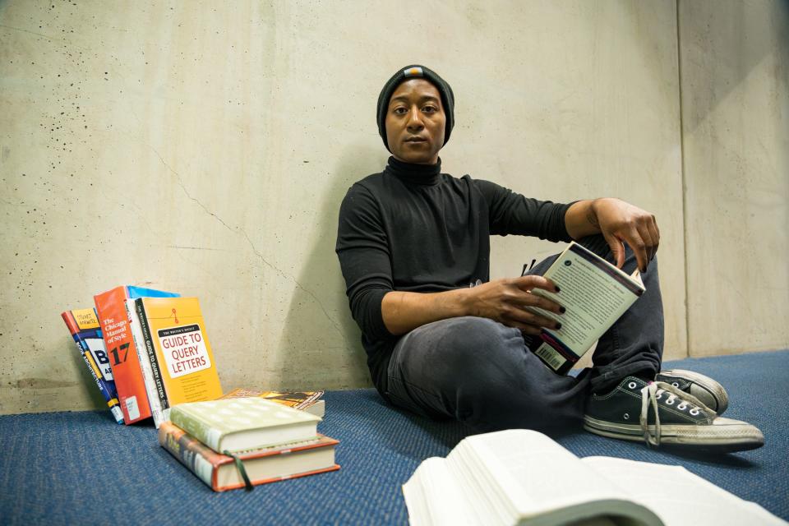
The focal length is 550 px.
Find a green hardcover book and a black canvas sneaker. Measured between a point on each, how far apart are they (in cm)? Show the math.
Green hardcover book: pixel (244, 423), depth ≈ 71.5 cm
Black canvas sneaker: pixel (666, 419), depth ≈ 83.8 cm
Difference in the image plane ≈ 60.8 cm
Depth difference = 83.8 − 71.5 = 12.3 cm
Straight-line distance = √(difference in the image plane² + depth difference²) = √(60.8² + 12.3²) = 62.0 cm
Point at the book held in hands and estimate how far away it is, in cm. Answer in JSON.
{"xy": [582, 304], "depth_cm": 84.8}
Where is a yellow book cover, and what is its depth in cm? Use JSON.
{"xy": [175, 352], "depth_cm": 103.7}
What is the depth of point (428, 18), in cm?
147.7
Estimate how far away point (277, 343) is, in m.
1.260
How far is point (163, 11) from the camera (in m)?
1.193
